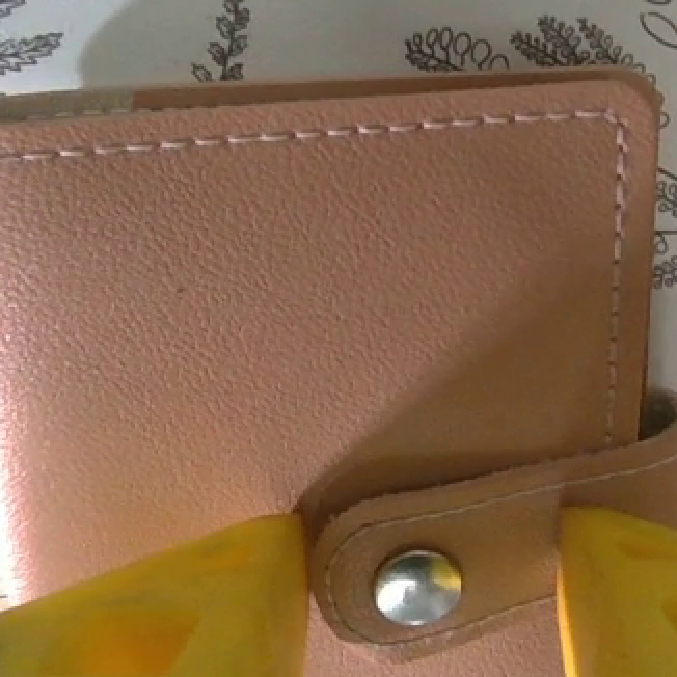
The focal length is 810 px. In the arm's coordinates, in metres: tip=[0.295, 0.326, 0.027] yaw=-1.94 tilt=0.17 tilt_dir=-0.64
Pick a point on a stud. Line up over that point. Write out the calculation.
Stud: pixel (418, 586)
Spot straight below the gripper: (431, 549)
Gap right in the picture ≈ -0.002 m
Gap up in the picture ≈ 0.003 m
Picture right, in the arm's axes = (cos(yaw), sin(yaw)) = (cos(-1.94), sin(-1.94)) = (-0.361, -0.933)
Picture up, in the arm's axes = (-sin(yaw), cos(yaw)) = (0.933, -0.361)
Move = gap right × picture right + gap up × picture up = -0.002 × (-0.361, -0.933) + 0.003 × (0.933, -0.361) = (0.004, 0.001) m
Goal = tip + move = (0.295, 0.326) + (0.004, 0.001) = (0.299, 0.327) m
Length of the move = √(0.004² + 0.001²) = 0.004 m
Lined up to begin with (within 0.02 m)? 0.004 < 0.02, so yes
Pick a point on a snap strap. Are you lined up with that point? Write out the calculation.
Snap strap: pixel (540, 501)
Spot straight below the gripper: (431, 549)
Gap right in the picture ≈ 0.011 m
Gap up in the picture ≈ 0.010 m
Picture right, in the arm's axes = (cos(yaw), sin(yaw)) = (cos(-1.94), sin(-1.94)) = (-0.361, -0.933)
Picture up, in the arm's axes = (-sin(yaw), cos(yaw)) = (0.933, -0.361)
Move = gap right × picture right + gap up × picture up = 0.011 × (-0.361, -0.933) + 0.010 × (0.933, -0.361) = (0.005, -0.014) m
Goal = tip + move = (0.295, 0.326) + (0.005, -0.014) = (0.300, 0.312) m
Length of the move = √(0.005² + (-0.014)²) = 0.015 m
Lined up (within 0.02 m)? 0.015 < 0.02, so yes
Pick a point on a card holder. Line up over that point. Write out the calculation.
Card holder: pixel (271, 304)
Spot straight below the gripper: (431, 549)
Gap right in the picture ≈ -0.015 m
Gap up in the picture ≈ 0.033 m
Picture right, in the arm's axes = (cos(yaw), sin(yaw)) = (cos(-1.94), sin(-1.94)) = (-0.361, -0.933)
Picture up, in the arm's axes = (-sin(yaw), cos(yaw)) = (0.933, -0.361)
Move = gap right × picture right + gap up × picture up = -0.015 × (-0.361, -0.933) + 0.033 × (0.933, -0.361) = (0.036, 0.002) m
Goal = tip + move = (0.295, 0.326) + (0.036, 0.002) = (0.331, 0.328) m
Length of the move = √(0.036² + 0.002²) = 0.036 m
Lined up to begin with (within 0.02 m)? 0.036 ≥ 0.02, so no
